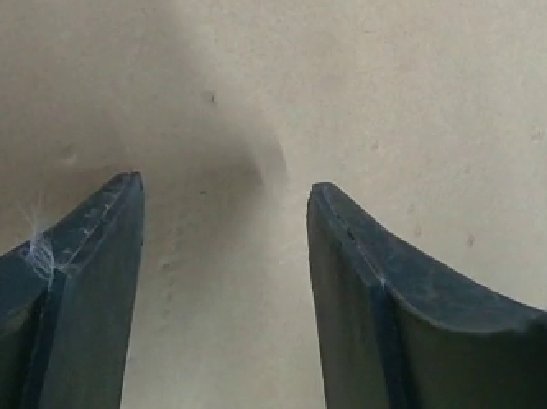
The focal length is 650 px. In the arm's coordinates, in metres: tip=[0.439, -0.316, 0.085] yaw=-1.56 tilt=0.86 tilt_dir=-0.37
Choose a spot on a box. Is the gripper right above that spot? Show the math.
Box: at (414, 25)
Going straight down, the gripper lands at: (198, 174)
Offset right in the image ≈ 0.060 m
Offset up in the image ≈ 0.038 m
Image right, in the arm's axes = (cos(yaw), sin(yaw)) = (cos(-1.56), sin(-1.56)) = (0.011, -1.000)
Image up, in the arm's axes = (-sin(yaw), cos(yaw)) = (1.000, 0.011)
Move = offset right × image right + offset up × image up = 0.060 × (0.011, -1.000) + 0.038 × (1.000, 0.011) = (0.039, -0.060) m
Target = tip + move = (0.439, -0.316) + (0.039, -0.060) = (0.478, -0.376) m
Length of the move = √(0.039² + (-0.060)²) = 0.072 m
Lined up (within 0.02 m)? 0.072 ≥ 0.02, so no
